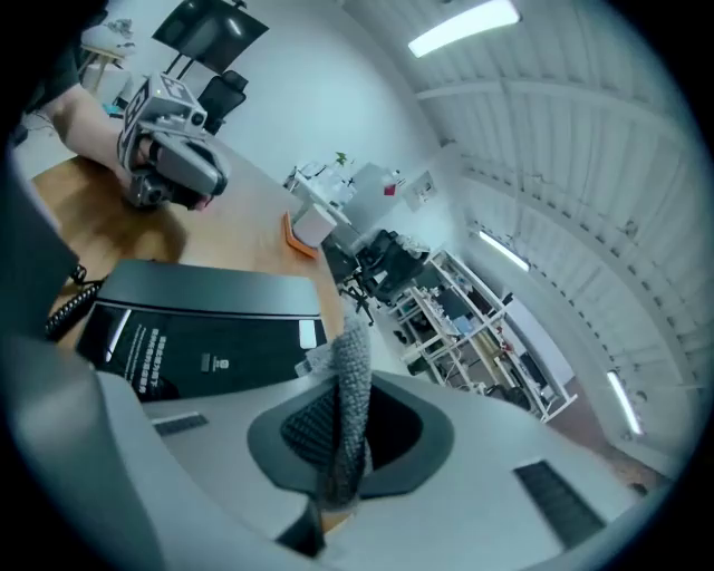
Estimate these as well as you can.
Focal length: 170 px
- Estimate the camera's range to the spot at pixel (237, 318). Report lengths in metres. Round it.
- 0.1 m
- What depth would a depth sensor at the camera report for the spot at pixel (416, 247)?
(1) 0.4 m
(2) 1.0 m
(3) 0.6 m
(4) 1.7 m
- (4) 1.7 m
- depth check: the spot at pixel (493, 254) beyond the spot at pixel (379, 206)?
(1) No
(2) Yes
- (2) Yes
- Out of the spot at pixel (470, 202) and the spot at pixel (288, 300), which one is the farther away?
(1) the spot at pixel (470, 202)
(2) the spot at pixel (288, 300)
- (1) the spot at pixel (470, 202)
- Depth estimate for the spot at pixel (260, 360), please.
(1) 0.3 m
(2) 0.1 m
(3) 0.6 m
(4) 0.2 m
- (2) 0.1 m
- Roughly how far is the spot at pixel (470, 202) from the spot at pixel (237, 318) in the actual scene?
(1) 4.5 m
(2) 2.7 m
- (1) 4.5 m
